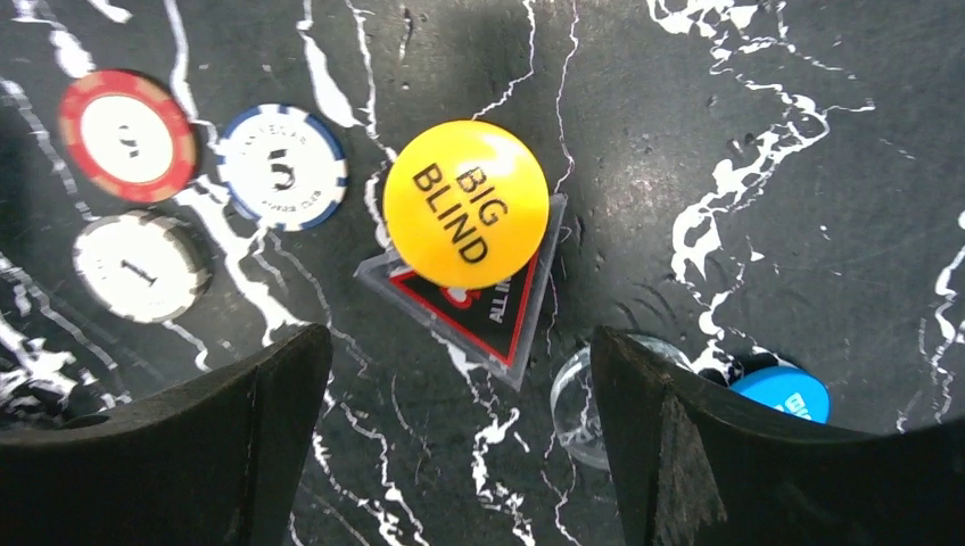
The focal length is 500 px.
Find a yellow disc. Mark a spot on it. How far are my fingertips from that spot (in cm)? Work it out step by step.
Where the fingertips would meet: pixel (457, 336), depth ≈ 14.9 cm
Yellow disc: pixel (467, 193), depth ≈ 14.7 cm
Ahead = object depth - fingertip depth = 14.7 - 14.9 = -0.2 cm
Right of the fingertips ≈ 0.3 cm
Down from the fingertips ≈ -4.3 cm
Total distance = √(ahead² + right² + down²) = √((-0.2)² + 0.3² + (-4.3)²) = 4.3 cm
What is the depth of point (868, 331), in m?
0.177
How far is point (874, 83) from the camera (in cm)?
14.2
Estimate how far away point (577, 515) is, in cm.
21.9
